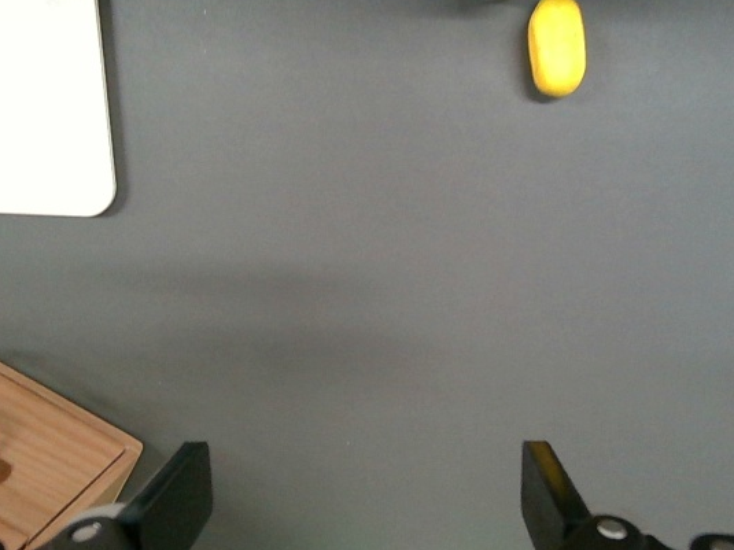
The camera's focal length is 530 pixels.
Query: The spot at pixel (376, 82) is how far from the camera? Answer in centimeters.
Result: It's about 50.9 centimeters away.
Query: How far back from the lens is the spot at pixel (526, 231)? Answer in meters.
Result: Roughly 0.530 meters.
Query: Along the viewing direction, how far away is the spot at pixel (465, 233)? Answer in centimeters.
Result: It's 53.7 centimeters away.
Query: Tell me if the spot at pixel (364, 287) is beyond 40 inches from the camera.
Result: no
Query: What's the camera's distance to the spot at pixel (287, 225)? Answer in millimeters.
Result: 554 millimeters from the camera.
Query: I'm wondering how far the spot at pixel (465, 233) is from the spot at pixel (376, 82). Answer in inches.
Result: Just about 6.8 inches.
